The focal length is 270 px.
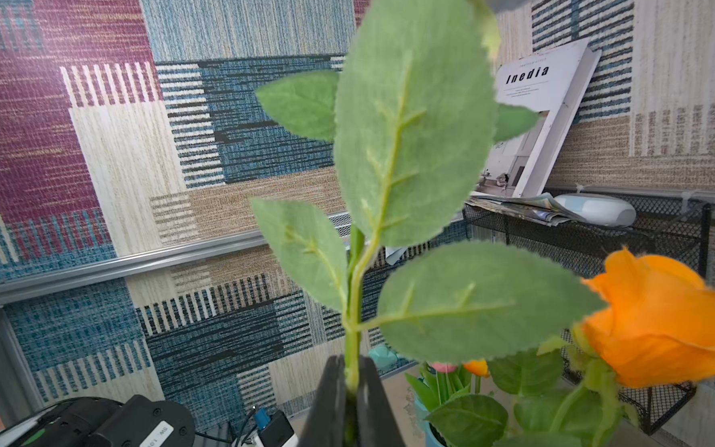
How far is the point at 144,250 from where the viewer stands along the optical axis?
1.667ft

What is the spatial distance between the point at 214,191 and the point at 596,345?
0.580 metres

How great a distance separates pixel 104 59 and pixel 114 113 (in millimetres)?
81

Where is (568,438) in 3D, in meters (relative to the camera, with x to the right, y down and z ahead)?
(0.100, 0.095, 0.133)

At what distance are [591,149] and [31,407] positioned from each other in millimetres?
1106

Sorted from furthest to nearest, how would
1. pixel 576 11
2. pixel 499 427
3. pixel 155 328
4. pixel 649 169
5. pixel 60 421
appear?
pixel 155 328 > pixel 576 11 > pixel 649 169 > pixel 60 421 > pixel 499 427

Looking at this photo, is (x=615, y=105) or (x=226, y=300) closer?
(x=615, y=105)

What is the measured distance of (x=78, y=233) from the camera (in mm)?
468

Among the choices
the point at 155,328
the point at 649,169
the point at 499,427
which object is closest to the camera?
the point at 499,427

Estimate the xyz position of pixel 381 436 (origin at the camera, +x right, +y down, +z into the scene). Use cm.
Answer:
(0.5, 4.5, 6.2)

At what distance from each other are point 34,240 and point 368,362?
661 millimetres

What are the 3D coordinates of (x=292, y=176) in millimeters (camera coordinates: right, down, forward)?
(-143, -96, 585)

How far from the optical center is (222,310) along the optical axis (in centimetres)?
58.1

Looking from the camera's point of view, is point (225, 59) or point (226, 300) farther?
point (226, 300)

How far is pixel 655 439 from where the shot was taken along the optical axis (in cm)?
48.0

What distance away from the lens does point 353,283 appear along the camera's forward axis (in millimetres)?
79

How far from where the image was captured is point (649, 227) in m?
0.428

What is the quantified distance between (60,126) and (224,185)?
26.2cm

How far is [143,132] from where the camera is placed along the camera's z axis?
0.477 m

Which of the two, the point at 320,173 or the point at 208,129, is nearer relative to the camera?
the point at 208,129

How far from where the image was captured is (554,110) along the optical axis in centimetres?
45.3

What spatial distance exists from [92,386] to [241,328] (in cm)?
28.1

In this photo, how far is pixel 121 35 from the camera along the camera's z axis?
44.4cm
